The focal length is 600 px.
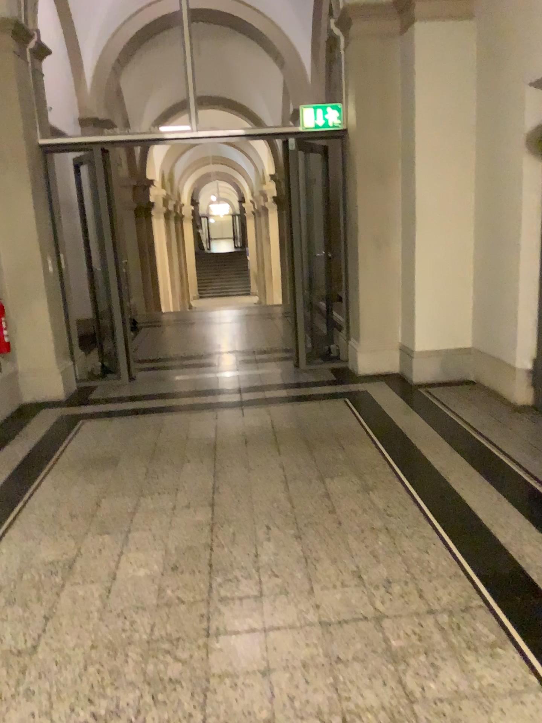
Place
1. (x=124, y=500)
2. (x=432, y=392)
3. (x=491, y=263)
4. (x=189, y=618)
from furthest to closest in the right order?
(x=432, y=392) > (x=491, y=263) > (x=124, y=500) > (x=189, y=618)

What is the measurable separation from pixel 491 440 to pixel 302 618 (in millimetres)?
2043

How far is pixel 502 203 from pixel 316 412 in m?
2.01

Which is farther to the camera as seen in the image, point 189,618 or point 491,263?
point 491,263

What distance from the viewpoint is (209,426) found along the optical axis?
4.34 m

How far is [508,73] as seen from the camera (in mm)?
4059

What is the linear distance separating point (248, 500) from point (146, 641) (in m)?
1.11

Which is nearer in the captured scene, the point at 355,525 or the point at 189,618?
the point at 189,618

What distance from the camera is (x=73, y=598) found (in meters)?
2.35

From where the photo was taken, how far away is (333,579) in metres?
2.39

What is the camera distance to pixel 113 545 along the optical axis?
273 centimetres

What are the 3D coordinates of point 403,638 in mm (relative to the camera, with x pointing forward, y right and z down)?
(2027, 445, 943)

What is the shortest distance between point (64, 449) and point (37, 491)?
66 centimetres

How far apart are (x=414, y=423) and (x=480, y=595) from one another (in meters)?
1.96

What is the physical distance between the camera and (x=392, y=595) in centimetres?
226

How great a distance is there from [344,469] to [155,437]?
1411 millimetres

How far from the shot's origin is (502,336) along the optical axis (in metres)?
4.43

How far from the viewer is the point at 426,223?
16.2 feet

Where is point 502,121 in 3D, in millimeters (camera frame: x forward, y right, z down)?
(4176, 1605, -1657)

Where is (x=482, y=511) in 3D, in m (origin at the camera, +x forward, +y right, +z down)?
(2.83, 1.00, 0.72)

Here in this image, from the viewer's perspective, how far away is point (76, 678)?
76.0 inches

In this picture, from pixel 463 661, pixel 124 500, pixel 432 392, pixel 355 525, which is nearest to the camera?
pixel 463 661

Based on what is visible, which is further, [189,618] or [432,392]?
[432,392]
